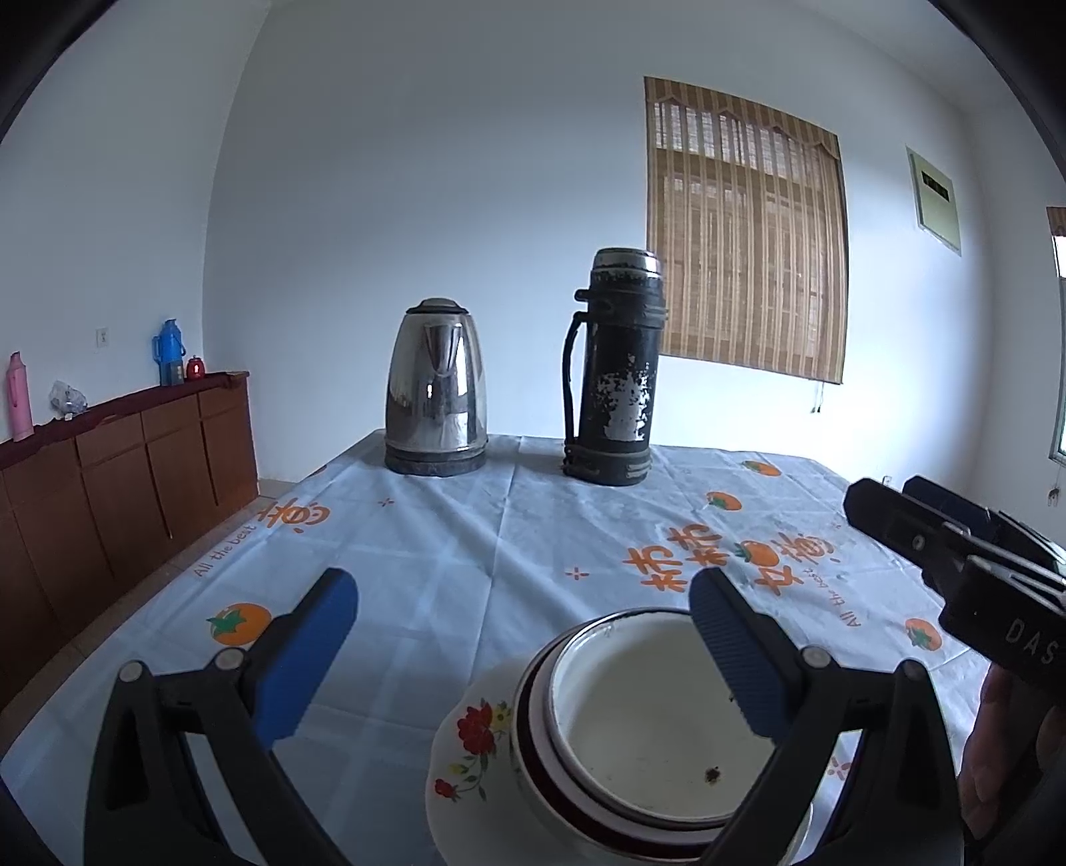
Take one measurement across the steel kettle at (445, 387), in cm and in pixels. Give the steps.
Real span ≈ 14.5 cm
Endpoints: (387, 387), (484, 387)
Apparent span = 484 - 387 = 97 px
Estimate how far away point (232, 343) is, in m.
1.94
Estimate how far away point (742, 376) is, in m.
1.75
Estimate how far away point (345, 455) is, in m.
0.63
